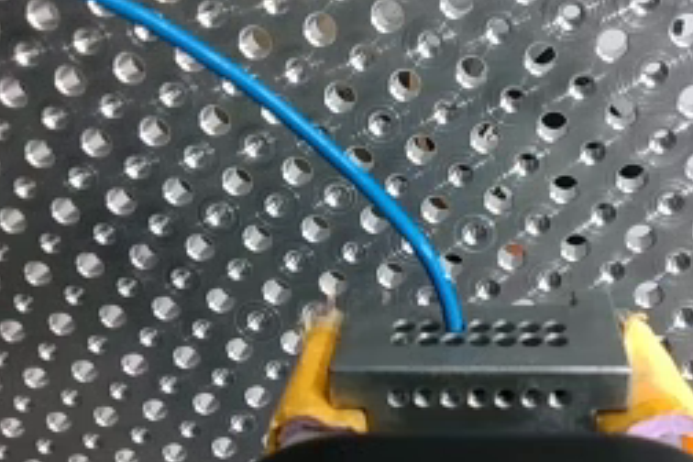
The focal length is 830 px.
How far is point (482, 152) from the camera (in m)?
0.247
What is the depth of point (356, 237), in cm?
26.4
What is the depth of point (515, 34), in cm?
23.0
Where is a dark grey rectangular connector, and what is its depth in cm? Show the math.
Position in the image: (521, 375)
Edge pixels: (334, 365), (628, 365)
Apparent size = 628 − 334 = 294 px
True size ≈ 4.0 cm
Distance = focal length × true size ÷ apparent size = 830 × 4.0 ÷ 294 = 11.3 cm
